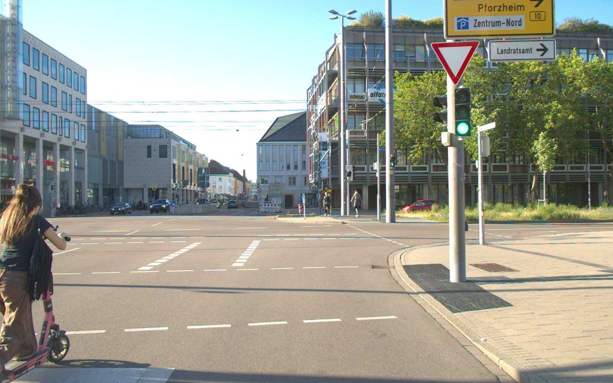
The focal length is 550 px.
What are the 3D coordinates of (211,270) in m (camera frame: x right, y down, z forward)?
(-1.93, 1.53, 11.14)

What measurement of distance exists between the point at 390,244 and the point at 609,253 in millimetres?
6246

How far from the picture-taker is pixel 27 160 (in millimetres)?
73064

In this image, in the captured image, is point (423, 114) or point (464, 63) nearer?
point (464, 63)

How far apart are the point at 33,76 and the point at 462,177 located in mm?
53707

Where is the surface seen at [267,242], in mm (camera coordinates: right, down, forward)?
(-1280, 1584, 17968)

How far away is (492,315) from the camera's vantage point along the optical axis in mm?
6916

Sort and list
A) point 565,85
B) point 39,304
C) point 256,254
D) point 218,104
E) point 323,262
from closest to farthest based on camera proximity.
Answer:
point 39,304 < point 323,262 < point 256,254 < point 218,104 < point 565,85

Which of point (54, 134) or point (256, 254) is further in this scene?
point (54, 134)

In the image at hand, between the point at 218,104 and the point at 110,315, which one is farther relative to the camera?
the point at 218,104

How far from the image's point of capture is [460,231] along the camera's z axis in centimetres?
2259

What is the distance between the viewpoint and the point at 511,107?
5455 cm

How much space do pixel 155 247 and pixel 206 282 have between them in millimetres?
7205

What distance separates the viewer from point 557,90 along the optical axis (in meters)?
61.2

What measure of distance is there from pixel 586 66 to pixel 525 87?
5.95m

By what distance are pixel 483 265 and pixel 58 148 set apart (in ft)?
242

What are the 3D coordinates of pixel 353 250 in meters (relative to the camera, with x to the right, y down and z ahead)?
(1.31, 1.56, 15.07)

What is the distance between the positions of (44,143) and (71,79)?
11.5 m

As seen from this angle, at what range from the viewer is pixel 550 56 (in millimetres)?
9362

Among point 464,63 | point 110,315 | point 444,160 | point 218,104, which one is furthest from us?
point 444,160

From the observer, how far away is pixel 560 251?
547 inches

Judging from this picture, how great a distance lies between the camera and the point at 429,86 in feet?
176

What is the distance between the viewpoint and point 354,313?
7153 mm
